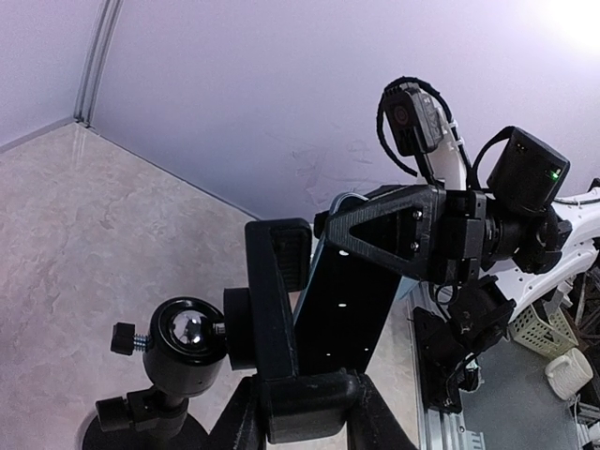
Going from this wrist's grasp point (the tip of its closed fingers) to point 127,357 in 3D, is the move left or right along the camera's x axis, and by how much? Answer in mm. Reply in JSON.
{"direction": "left", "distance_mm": 164}

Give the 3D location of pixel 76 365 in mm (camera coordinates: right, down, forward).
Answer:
(-200, 124, 230)

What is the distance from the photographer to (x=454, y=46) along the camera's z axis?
43.1cm

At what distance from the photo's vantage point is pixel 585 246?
1.198 feet

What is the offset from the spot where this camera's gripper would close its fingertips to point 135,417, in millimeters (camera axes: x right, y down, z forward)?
(-70, 29, 16)

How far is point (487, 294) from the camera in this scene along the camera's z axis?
0.384 m

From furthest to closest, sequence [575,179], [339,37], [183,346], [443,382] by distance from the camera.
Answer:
[575,179] → [339,37] → [443,382] → [183,346]

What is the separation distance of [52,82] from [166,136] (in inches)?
9.89

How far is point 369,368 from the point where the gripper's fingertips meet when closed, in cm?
34.0

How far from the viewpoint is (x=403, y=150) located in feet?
0.796

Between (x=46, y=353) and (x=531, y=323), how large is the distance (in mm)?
820

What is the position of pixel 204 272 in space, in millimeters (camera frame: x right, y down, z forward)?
(-120, 58, 400)

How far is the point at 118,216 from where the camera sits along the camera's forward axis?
0.397m

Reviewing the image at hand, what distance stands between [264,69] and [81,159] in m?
0.332

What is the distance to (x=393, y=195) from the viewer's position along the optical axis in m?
0.213

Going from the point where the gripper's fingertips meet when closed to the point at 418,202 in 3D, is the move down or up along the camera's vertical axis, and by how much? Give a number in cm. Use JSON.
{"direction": "up", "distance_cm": 6.6}

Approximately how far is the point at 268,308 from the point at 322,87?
1.577ft

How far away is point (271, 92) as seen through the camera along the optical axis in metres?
0.517

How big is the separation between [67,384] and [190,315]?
0.741 feet

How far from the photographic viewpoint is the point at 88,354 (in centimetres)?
24.4

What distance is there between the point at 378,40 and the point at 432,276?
399 millimetres

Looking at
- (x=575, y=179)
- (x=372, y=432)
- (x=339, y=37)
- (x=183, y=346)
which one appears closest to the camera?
(x=372, y=432)

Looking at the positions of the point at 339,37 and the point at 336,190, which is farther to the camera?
the point at 336,190

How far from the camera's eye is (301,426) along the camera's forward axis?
72 millimetres

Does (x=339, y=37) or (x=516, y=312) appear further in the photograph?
(x=339, y=37)

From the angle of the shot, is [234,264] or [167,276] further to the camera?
[234,264]

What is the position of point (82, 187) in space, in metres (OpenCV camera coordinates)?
(-0.313, -0.055, 0.400)
